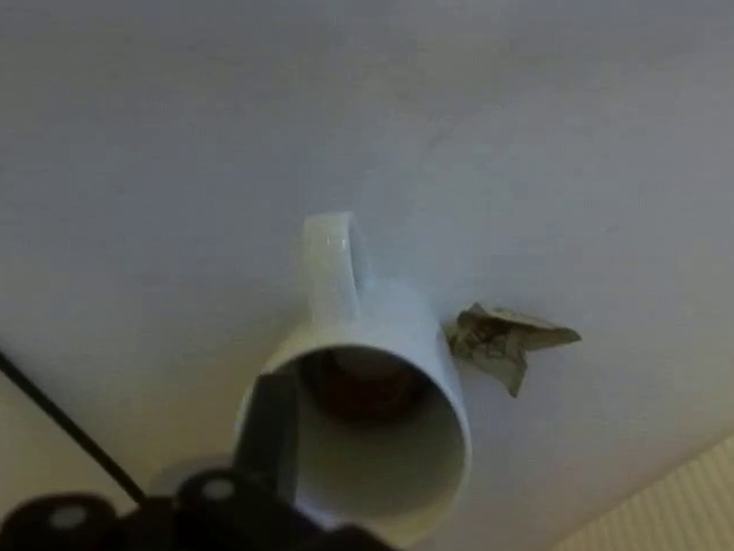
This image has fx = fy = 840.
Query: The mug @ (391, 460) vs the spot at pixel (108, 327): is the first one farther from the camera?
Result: No
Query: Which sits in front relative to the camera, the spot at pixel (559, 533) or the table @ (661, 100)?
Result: The table @ (661, 100)
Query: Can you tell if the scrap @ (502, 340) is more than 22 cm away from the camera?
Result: Yes
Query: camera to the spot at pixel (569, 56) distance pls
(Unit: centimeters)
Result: About 34.4 cm
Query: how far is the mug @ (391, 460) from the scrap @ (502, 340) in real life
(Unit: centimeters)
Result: About 7.9 cm
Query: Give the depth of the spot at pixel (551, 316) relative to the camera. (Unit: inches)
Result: About 14.8 in
